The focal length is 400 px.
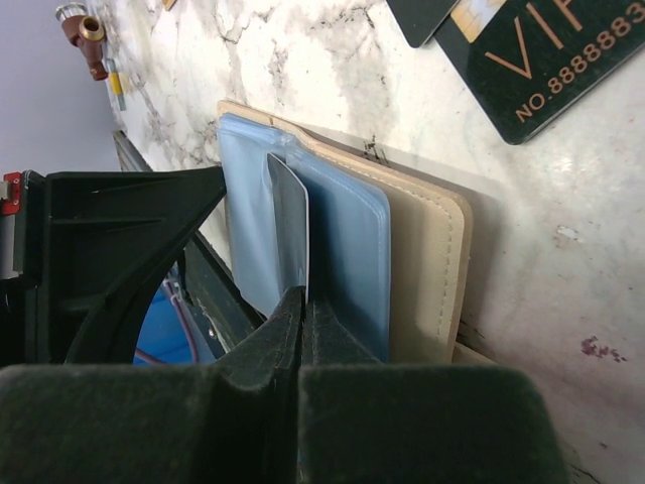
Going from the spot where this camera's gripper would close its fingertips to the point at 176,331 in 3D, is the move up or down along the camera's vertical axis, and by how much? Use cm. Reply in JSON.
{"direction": "down", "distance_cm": 9.7}

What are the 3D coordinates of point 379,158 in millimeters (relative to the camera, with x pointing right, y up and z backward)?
(15, 24, -110)

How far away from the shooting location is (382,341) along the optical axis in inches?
4.60

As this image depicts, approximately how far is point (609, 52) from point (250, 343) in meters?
0.085

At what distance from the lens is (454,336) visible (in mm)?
99

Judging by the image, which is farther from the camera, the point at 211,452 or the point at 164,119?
the point at 164,119

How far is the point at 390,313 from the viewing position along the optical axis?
118 mm

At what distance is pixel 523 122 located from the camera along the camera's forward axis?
0.072 metres

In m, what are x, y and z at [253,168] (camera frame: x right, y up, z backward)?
(-0.031, 0.033, -0.172)

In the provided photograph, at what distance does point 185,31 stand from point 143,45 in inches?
4.99

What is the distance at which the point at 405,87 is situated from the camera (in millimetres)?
95

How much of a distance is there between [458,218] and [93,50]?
560 millimetres

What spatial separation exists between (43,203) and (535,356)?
199 mm

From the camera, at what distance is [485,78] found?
76 millimetres

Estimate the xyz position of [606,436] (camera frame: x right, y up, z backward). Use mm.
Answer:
(55, -38, -77)

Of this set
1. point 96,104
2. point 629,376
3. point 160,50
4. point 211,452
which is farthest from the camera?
point 96,104

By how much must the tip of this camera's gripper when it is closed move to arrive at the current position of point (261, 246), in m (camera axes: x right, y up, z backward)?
(-0.024, 0.018, -0.041)

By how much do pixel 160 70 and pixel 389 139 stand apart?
0.253 meters

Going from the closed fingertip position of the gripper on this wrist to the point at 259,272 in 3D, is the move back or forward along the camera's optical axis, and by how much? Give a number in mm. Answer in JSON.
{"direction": "forward", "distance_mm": 53}

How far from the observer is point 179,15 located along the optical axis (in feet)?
0.728

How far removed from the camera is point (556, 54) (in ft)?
0.210

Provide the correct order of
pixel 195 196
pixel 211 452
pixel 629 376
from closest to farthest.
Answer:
1. pixel 211 452
2. pixel 629 376
3. pixel 195 196

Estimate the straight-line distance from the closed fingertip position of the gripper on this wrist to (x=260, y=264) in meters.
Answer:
0.055

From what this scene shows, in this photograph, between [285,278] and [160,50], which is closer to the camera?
[285,278]

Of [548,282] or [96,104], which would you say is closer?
[548,282]

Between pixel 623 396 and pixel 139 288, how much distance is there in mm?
186

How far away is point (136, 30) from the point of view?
323mm
